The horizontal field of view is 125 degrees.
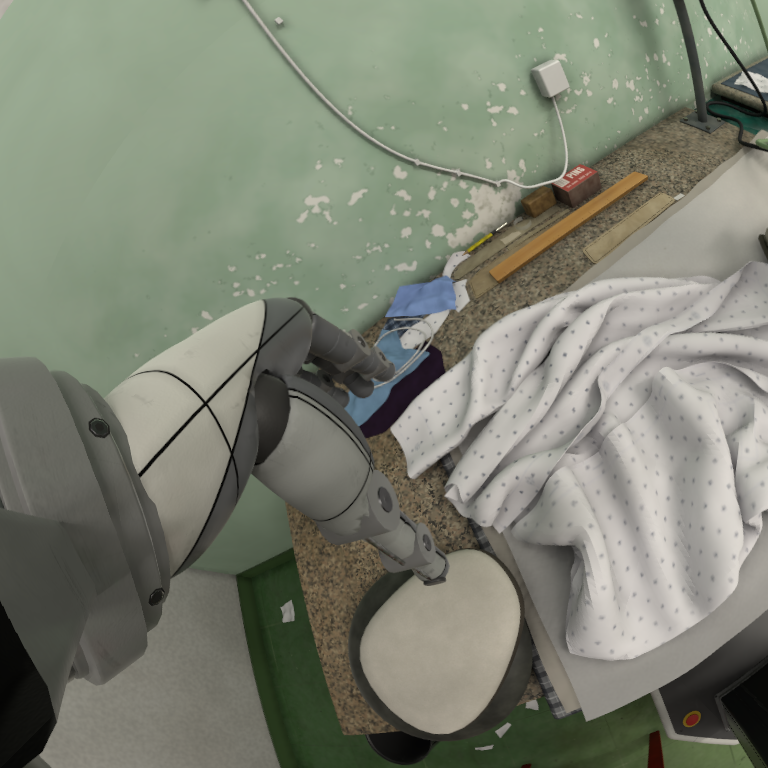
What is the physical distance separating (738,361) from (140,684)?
1897 mm

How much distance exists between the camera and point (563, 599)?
28.9 cm

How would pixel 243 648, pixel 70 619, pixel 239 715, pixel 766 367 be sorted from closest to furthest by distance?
pixel 70 619 < pixel 766 367 < pixel 239 715 < pixel 243 648

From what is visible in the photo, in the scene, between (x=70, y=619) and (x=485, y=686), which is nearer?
(x=70, y=619)

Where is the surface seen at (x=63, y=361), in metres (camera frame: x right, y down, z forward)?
(-0.649, -0.046, 0.501)

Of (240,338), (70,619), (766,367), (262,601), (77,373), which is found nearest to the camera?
(70,619)

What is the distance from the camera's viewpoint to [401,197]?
1.715 ft

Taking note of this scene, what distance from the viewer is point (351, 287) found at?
24.54 inches

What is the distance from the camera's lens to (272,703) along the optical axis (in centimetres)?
114.5

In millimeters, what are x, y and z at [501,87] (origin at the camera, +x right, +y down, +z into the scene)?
(192, -484, 406)

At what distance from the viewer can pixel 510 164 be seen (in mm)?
518

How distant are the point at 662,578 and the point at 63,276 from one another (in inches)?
35.77

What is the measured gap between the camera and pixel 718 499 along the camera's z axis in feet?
0.670

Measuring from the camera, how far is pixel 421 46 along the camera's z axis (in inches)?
13.38

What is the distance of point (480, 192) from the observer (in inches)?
21.60

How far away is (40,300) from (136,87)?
0.403 metres

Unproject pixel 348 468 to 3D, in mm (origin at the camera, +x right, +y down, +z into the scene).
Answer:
(-10, 23, 94)

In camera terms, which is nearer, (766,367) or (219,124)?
(766,367)

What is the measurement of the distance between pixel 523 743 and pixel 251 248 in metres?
1.543

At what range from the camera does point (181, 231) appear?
446 mm

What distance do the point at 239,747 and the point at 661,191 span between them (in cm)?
228.1

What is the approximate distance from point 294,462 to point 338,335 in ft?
0.280
